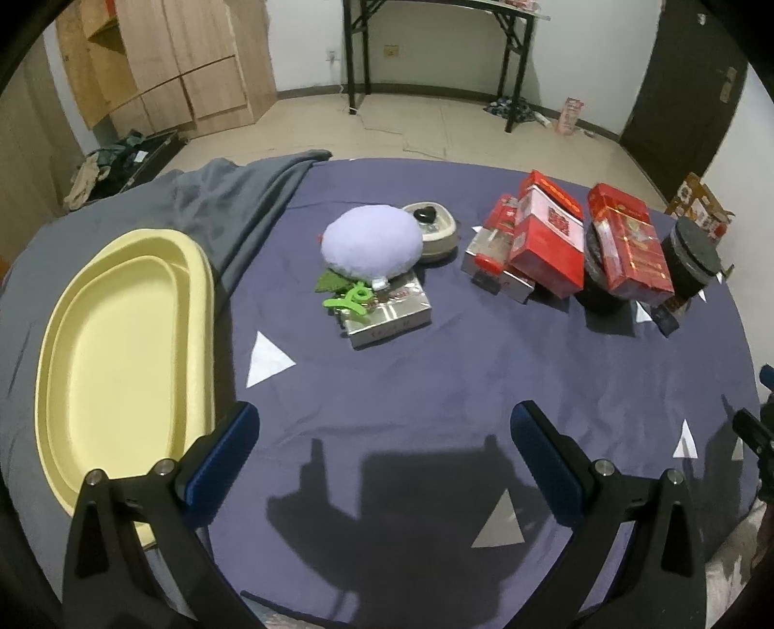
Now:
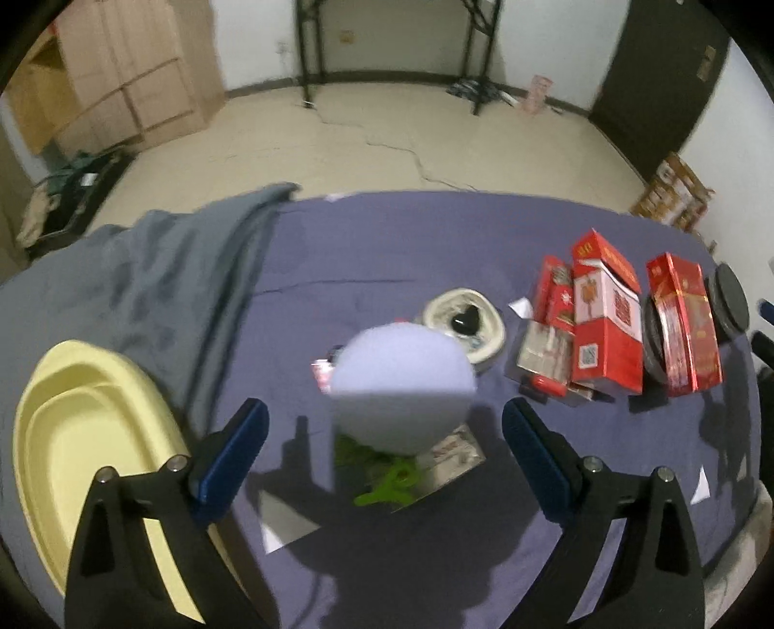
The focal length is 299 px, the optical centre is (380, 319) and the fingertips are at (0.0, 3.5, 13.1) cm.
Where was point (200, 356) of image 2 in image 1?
[240, 242]
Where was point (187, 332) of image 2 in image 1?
[234, 228]
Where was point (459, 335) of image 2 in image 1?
[420, 222]
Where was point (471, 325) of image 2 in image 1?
[429, 218]
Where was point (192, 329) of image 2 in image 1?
[238, 226]
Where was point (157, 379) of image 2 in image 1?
[205, 255]
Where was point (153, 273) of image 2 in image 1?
[216, 192]
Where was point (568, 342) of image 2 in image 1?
[508, 239]
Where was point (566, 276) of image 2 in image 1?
[515, 203]
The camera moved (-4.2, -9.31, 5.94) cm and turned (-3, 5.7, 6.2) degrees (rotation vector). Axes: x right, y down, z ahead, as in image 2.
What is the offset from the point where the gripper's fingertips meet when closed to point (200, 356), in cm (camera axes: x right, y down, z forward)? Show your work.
In image 1: (240, 242)
Lens distortion: too large to triangulate
Depth by eye ≈ 17.0 cm
Right of the camera ≈ -11.9 cm
Down from the camera ≈ 2.5 cm
From the fingertips = (right, down, depth) − fingertips = (-11.9, 2.5, 17.0) − (0.0, 3.5, 13.1) = (-11.9, -1.0, 3.9) cm
Between the fingers? no
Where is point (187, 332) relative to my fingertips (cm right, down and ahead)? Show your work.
In image 1: (234, 228)
Lens distortion: too large to triangulate
Depth by eye ≈ 17.3 cm
Right of the camera ≈ -13.2 cm
Down from the camera ≈ 0.9 cm
From the fingertips = (right, down, depth) − fingertips = (-13.2, 0.9, 17.3) − (0.0, 3.5, 13.1) = (-13.2, -2.6, 4.2) cm
Between the fingers? no
